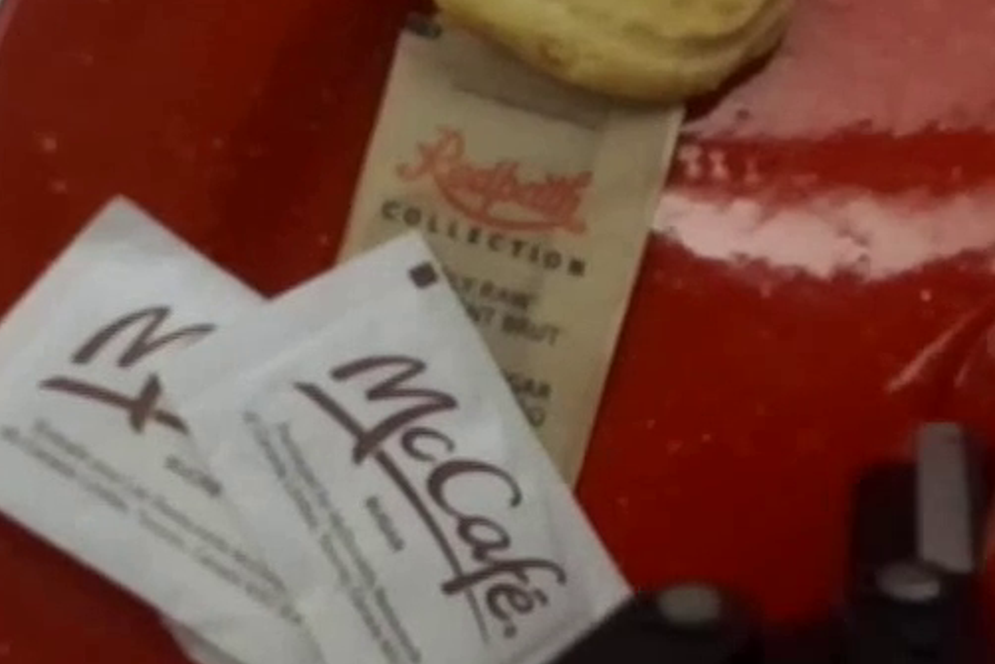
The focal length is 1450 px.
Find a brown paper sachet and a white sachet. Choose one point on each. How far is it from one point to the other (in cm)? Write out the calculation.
Brown paper sachet: pixel (512, 157), depth ≈ 20.4 cm
White sachet: pixel (407, 510), depth ≈ 19.1 cm
Gap across the image ≈ 5.0 cm
Depth gap = 20.4 - 19.1 = 1.3 cm
Straight-line distance = √(gap across the image² + depth gap²) = √(5.0² + 1.3²) = 5.2 cm
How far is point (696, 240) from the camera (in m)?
0.21
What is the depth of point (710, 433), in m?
0.21
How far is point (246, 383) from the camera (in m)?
0.19
